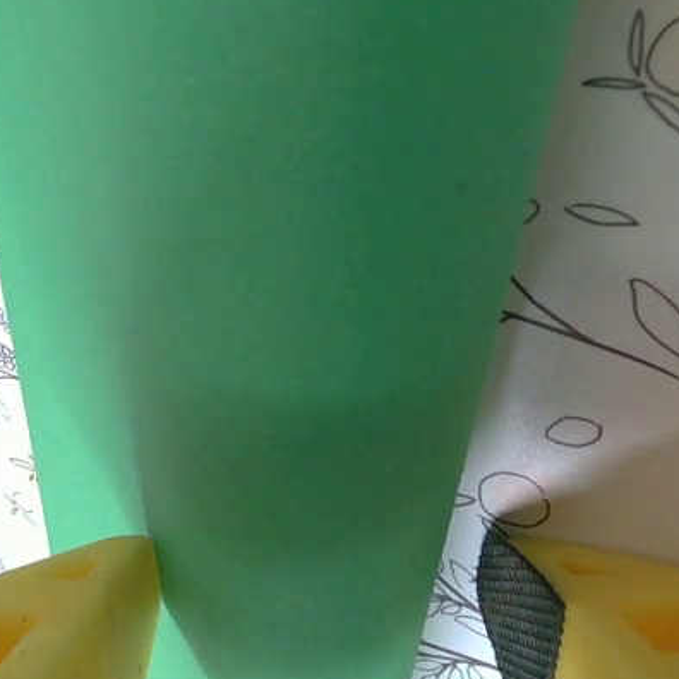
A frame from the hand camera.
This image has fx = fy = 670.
wrist-cam vertical offset from the gripper's centerline to the green paper at pixel <261, 110> (centimetres; positive means down) = -6.1
the green paper at pixel <261, 110> horizontal offset from tool tip (centimetres; count right as positive) = -0.7
